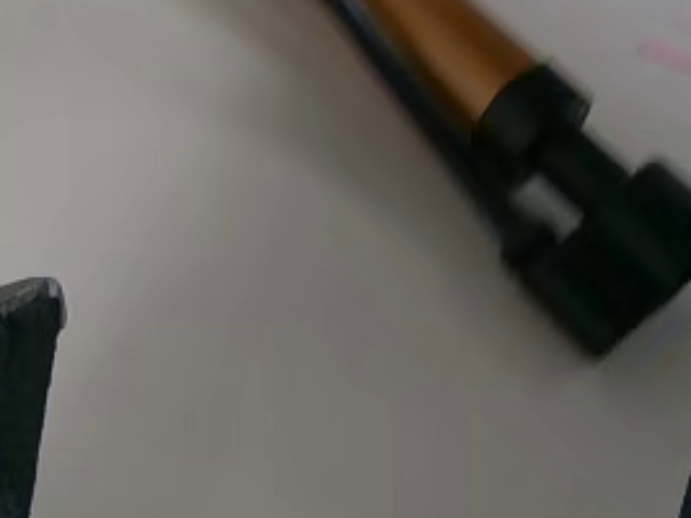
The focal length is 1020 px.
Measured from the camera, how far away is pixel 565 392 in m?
0.217

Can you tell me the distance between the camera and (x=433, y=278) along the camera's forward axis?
8.95 inches

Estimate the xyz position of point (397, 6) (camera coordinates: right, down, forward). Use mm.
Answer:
(12, -59, 240)

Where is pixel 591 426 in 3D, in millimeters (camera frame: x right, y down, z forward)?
(50, 34, 214)

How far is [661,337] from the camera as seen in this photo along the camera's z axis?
231 millimetres

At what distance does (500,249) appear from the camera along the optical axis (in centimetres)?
23.5

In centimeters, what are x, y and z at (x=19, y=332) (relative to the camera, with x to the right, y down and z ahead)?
(-2.9, 0.6, 9.0)

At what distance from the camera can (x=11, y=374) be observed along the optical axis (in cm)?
8.7

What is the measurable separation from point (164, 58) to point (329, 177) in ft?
0.171

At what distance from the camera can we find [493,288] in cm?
22.9

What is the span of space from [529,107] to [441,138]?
0.069 ft

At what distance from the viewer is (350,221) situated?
0.231 metres

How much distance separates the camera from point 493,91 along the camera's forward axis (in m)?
0.228

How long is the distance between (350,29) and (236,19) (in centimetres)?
3.9

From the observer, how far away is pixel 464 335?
22.0 cm
